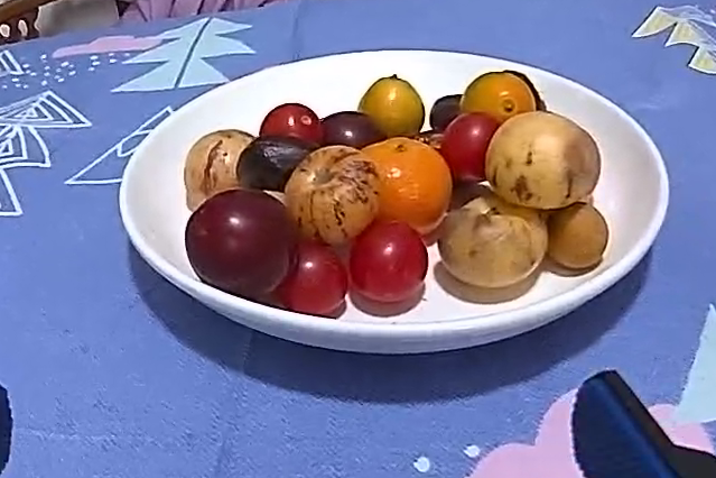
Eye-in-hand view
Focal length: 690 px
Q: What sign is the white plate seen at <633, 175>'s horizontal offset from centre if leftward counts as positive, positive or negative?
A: Negative
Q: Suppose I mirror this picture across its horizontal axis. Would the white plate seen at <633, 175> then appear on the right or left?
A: Right
